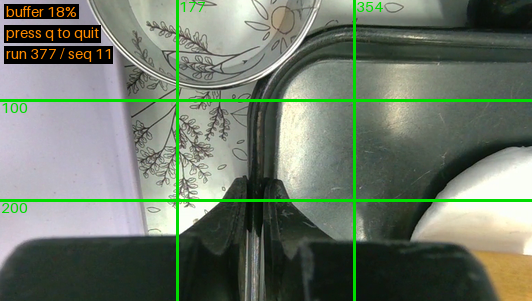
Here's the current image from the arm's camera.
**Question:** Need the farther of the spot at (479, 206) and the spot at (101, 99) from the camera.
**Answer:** spot at (479, 206)

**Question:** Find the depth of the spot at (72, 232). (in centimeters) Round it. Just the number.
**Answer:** 15

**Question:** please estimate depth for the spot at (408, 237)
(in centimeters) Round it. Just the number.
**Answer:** 19

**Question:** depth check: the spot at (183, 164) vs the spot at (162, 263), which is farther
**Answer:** spot at (183, 164)

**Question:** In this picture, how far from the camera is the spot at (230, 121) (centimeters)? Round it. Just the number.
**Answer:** 14

